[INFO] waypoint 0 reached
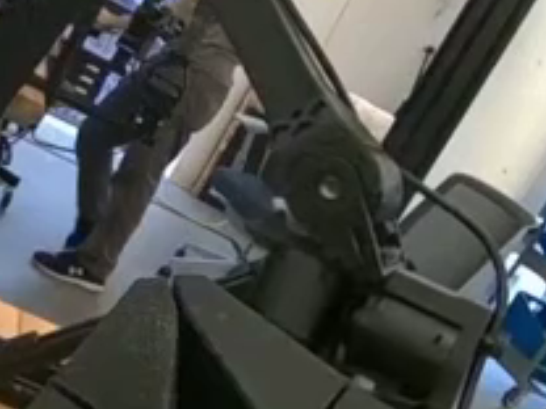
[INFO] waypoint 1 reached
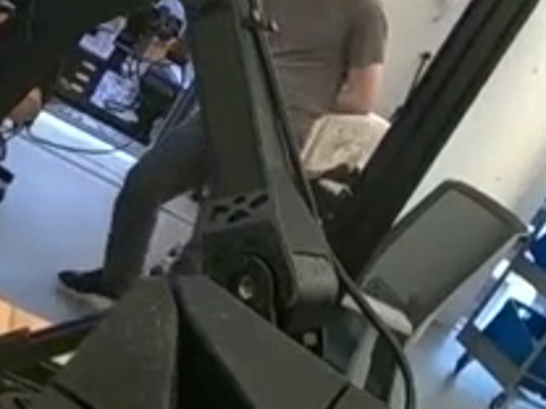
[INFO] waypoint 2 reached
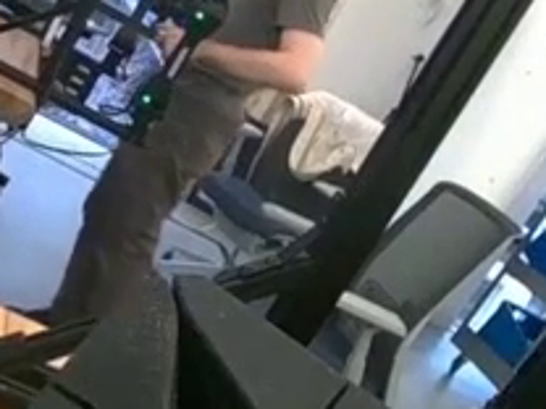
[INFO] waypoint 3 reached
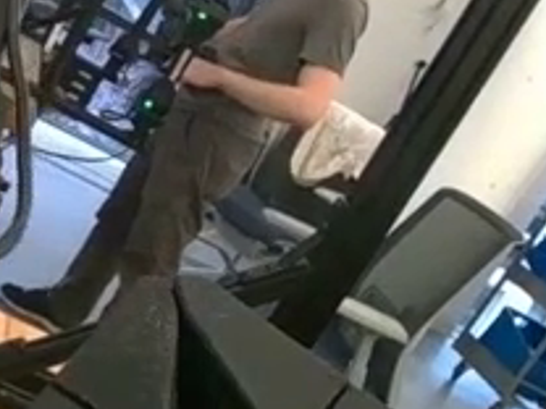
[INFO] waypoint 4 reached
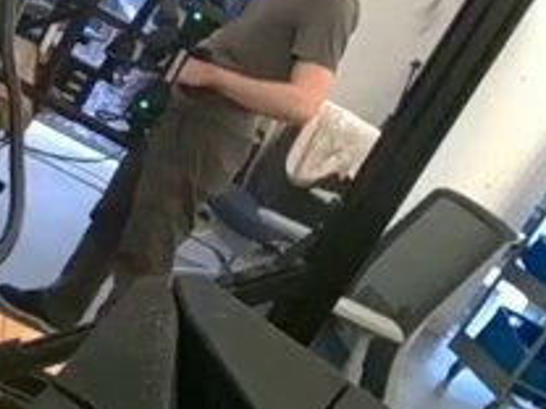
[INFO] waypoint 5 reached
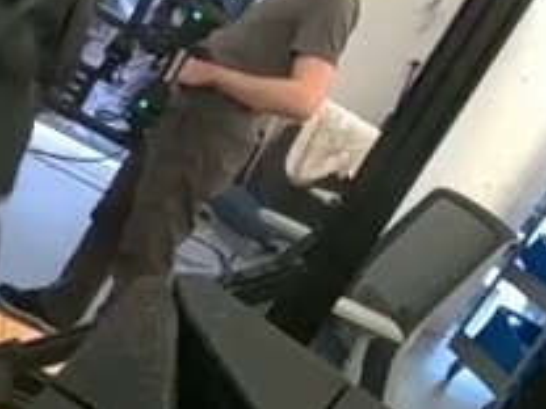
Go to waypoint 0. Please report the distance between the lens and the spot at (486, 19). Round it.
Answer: 69 centimetres
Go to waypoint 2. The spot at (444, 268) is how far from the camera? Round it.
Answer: 256 centimetres
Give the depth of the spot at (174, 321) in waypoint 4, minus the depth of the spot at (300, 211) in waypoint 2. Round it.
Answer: -376 centimetres
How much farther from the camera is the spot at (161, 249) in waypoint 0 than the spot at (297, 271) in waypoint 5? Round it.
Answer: 312 centimetres
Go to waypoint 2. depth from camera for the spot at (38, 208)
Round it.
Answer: 374 centimetres
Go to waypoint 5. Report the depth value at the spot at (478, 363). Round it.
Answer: 477 centimetres
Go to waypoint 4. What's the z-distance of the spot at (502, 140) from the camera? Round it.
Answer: 437 centimetres
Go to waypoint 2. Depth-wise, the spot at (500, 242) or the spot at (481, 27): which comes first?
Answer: the spot at (481, 27)
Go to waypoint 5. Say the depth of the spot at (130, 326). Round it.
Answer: 9 centimetres
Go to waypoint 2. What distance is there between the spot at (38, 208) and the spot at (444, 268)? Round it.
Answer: 194 centimetres
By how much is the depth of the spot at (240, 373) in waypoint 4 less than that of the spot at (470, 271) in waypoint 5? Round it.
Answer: 244 centimetres
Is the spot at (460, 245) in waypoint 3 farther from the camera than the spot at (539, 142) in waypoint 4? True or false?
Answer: false
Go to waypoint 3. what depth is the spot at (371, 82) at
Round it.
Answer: 484 centimetres
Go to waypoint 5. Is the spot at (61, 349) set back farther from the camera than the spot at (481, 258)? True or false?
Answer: false
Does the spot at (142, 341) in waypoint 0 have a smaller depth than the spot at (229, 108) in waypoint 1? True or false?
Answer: true
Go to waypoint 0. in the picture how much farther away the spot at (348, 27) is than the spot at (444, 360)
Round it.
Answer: 423 centimetres
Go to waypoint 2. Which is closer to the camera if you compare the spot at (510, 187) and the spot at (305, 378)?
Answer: the spot at (305, 378)
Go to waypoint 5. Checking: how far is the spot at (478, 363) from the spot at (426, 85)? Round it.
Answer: 427 centimetres
